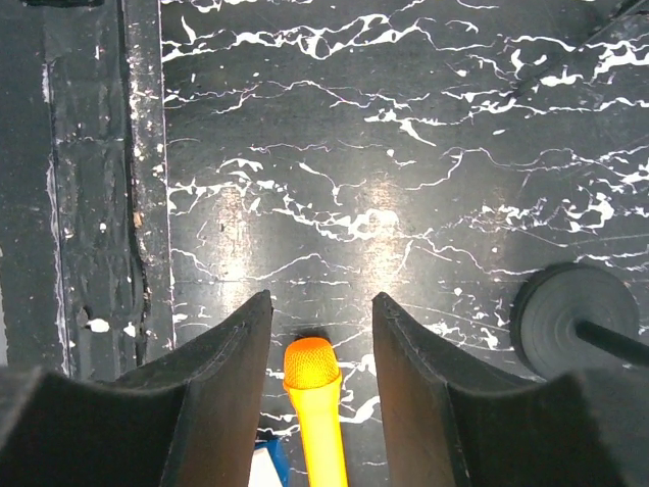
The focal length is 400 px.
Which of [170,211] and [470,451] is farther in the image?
[170,211]

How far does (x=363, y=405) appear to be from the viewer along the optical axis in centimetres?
36.6

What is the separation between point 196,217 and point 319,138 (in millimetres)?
129

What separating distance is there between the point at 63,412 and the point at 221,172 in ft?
1.081

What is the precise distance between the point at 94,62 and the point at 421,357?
0.388m

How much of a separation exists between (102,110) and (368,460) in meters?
0.399

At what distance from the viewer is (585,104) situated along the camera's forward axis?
344 mm

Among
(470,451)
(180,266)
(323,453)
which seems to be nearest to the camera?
(470,451)

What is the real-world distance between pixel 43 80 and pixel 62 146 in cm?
5.7

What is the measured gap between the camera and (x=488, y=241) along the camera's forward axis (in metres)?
0.354

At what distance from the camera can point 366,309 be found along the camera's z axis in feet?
1.178

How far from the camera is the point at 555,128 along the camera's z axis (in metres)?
0.346

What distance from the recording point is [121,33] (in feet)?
1.137

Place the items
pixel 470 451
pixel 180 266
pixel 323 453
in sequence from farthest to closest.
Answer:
pixel 180 266 → pixel 323 453 → pixel 470 451

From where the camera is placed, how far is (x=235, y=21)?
34.0cm

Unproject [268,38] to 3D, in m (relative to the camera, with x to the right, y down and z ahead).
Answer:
(-0.047, -0.175, 0.341)

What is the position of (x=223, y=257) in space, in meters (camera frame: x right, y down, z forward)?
(-0.089, 0.013, 0.356)

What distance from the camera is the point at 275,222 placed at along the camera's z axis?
35.4 centimetres

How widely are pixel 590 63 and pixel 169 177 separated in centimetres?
37.7

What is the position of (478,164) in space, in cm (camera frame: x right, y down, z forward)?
(13.4, -6.8, 34.8)

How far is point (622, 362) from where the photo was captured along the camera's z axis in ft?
1.171

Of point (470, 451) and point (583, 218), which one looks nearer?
point (470, 451)

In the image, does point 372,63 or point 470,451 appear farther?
point 372,63
